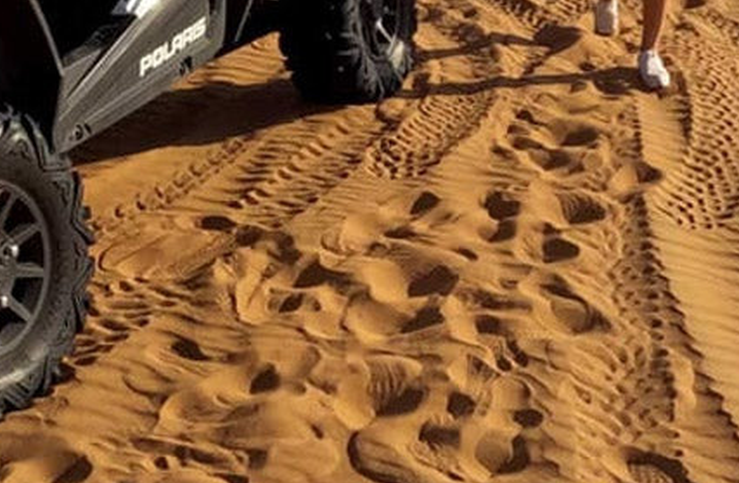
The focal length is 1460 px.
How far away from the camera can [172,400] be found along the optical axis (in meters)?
3.52

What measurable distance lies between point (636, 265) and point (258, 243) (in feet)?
3.58

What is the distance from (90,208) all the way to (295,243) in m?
0.74

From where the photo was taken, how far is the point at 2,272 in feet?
11.1

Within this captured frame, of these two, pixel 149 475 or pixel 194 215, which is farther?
pixel 194 215

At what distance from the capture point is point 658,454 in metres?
3.29

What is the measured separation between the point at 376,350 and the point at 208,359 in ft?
1.39

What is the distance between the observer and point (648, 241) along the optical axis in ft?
14.0

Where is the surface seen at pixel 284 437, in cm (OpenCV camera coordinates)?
(-19, 44, 334)

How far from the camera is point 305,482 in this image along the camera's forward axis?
3.18 m

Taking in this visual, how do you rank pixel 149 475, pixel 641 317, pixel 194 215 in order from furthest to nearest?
1. pixel 194 215
2. pixel 641 317
3. pixel 149 475

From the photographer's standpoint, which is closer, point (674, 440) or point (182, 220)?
point (674, 440)

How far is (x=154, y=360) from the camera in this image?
12.1 ft

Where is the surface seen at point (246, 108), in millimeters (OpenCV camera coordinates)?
(-458, -497, 5412)

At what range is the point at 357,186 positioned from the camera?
468 cm

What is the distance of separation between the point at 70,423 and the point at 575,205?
1790mm

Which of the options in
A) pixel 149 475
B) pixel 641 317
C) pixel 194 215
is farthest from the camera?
pixel 194 215

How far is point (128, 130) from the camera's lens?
17.3 ft

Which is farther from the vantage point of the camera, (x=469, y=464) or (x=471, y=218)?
(x=471, y=218)

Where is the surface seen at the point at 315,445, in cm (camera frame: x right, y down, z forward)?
(-12, 46, 331)

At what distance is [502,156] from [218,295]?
128 cm

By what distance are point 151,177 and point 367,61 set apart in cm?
89

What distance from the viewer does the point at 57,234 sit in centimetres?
350
